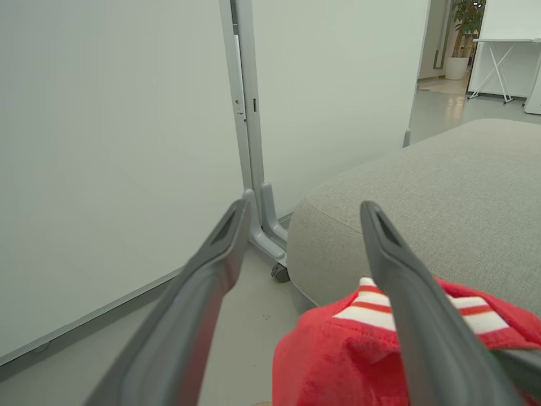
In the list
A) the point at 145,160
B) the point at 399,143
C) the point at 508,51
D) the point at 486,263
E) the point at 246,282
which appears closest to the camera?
the point at 486,263

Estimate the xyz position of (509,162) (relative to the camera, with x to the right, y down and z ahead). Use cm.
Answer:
(56.7, -9.5, 59.3)

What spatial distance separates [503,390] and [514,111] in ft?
12.06

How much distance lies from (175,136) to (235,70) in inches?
8.98

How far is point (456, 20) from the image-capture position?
12.208ft

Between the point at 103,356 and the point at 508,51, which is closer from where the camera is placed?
the point at 103,356

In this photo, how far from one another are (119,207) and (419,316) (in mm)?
692

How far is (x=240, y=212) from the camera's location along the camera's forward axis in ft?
0.32

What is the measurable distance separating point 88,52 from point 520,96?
4021mm

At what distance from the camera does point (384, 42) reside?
3.274 feet

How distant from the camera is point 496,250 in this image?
1.209ft

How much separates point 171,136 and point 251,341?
20.47 inches

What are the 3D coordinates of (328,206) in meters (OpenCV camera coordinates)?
(0.119, 0.007, 0.552)

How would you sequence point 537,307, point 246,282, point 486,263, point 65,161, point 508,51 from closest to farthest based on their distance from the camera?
point 537,307 → point 486,263 → point 65,161 → point 246,282 → point 508,51

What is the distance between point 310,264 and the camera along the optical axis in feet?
1.89

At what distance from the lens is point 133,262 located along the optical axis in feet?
2.34

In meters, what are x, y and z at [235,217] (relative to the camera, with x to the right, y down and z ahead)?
(-0.011, 0.005, 0.095)

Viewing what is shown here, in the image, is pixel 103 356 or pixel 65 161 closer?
pixel 65 161

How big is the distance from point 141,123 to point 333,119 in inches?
25.17

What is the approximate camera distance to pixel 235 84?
0.71 metres

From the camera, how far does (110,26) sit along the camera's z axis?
0.52 m

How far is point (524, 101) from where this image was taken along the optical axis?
2795mm

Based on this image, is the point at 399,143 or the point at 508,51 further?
the point at 508,51
